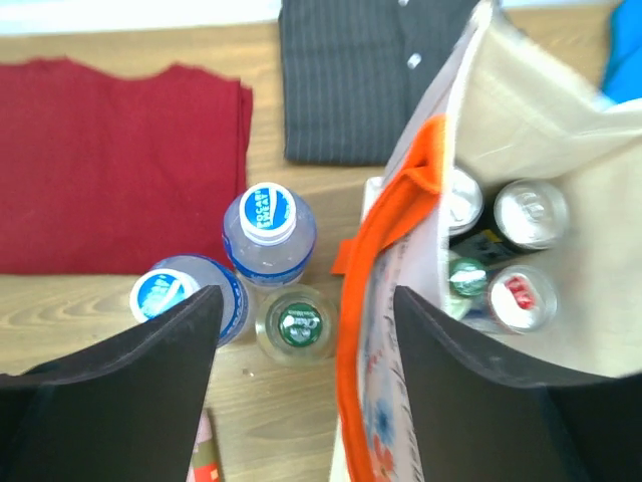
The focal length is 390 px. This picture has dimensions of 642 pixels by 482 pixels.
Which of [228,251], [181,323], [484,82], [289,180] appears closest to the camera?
[181,323]

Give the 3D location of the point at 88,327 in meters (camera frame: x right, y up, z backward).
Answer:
(-0.229, -0.080, -0.380)

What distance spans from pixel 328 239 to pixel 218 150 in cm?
14.9

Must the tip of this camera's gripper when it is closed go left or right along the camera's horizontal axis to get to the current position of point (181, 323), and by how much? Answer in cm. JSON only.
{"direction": "left", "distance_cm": 3.3}

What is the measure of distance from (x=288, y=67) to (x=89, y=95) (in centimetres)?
21.4

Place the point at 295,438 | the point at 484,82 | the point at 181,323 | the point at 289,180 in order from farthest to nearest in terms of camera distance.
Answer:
the point at 289,180, the point at 295,438, the point at 484,82, the point at 181,323

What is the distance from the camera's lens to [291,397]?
387 millimetres

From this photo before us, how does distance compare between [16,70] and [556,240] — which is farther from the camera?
[16,70]

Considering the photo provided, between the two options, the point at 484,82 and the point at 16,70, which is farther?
the point at 16,70

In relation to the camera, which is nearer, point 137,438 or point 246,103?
point 137,438

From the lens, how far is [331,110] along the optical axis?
1.408 ft

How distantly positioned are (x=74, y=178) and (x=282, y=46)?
264 millimetres

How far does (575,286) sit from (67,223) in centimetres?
44.9

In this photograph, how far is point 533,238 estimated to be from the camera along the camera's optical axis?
28.7 centimetres

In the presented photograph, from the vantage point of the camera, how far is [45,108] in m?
0.401

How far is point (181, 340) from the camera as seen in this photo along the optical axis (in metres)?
0.107

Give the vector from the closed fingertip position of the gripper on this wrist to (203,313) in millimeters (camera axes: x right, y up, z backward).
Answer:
(-32, -3, 24)

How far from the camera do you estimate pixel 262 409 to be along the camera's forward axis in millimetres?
382

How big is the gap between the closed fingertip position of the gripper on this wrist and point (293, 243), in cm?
9.4

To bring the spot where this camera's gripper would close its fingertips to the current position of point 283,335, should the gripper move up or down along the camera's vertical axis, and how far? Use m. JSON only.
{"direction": "down", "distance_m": 0.035}

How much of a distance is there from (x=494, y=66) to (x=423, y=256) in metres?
0.106

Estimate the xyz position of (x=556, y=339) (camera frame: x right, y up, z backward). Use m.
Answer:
(0.188, -0.076, -0.314)

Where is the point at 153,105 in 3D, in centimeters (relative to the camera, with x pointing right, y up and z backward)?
(-18.1, 14.9, -41.6)

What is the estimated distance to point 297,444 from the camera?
1.242 feet

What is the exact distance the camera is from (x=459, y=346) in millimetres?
87

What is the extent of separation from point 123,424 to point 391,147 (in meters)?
0.393

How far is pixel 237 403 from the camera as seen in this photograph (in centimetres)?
38.0
